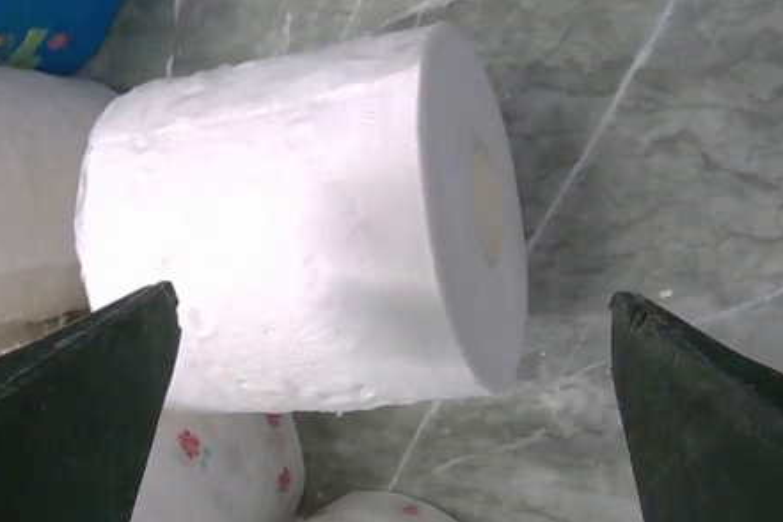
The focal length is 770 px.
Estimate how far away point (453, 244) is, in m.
0.191
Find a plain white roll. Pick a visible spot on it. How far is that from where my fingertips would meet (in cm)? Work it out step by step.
Where the fingertips would meet: at (387, 304), depth ≈ 14.9 cm
Plain white roll: at (300, 185), depth ≈ 18.8 cm
Forward = object depth - fingertip depth = 18.8 - 14.9 = 3.9 cm
Right of the fingertips ≈ -2.2 cm
Down from the fingertips ≈ -2.4 cm
Distance = √(forward² + right² + down²) = √(3.9² + (-2.2)² + (-2.4)²) = 5.1 cm
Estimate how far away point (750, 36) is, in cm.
25.6
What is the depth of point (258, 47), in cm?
31.4
